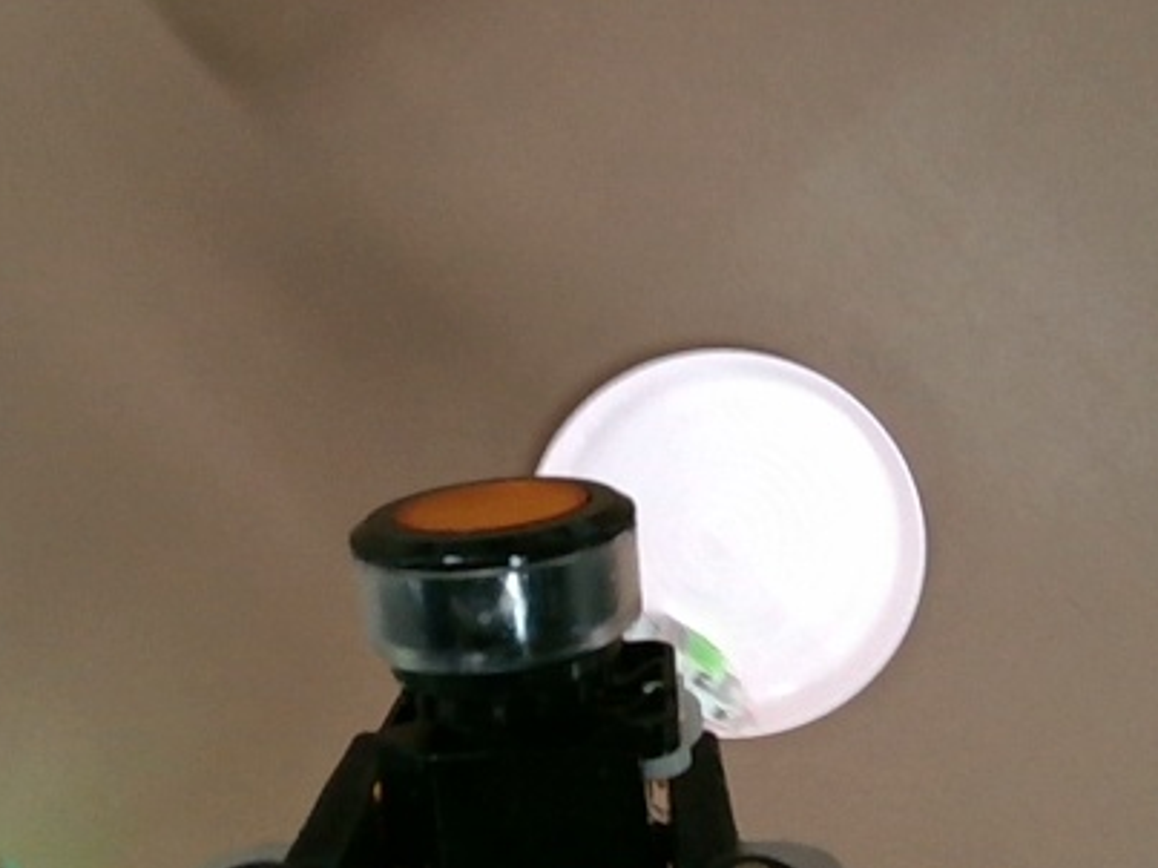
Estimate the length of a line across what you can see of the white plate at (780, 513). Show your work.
Physical size ~ 18.1 cm
Edges: (654, 362), (868, 682)
Size in the image = sqrt((868 - 654)**2 + (682 - 362)**2) = 385 px
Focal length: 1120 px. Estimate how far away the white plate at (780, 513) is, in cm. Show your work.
Depth = focal length * physical size / size in the image = 1120 * 18.1 / 385 = 52.7 cm
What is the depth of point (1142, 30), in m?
0.485
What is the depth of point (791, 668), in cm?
53.2
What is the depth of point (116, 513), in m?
0.560
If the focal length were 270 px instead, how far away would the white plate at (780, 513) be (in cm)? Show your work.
Depth = focal length * physical size / size in the image = 270 * 18.1 / 385 = 12.7 cm
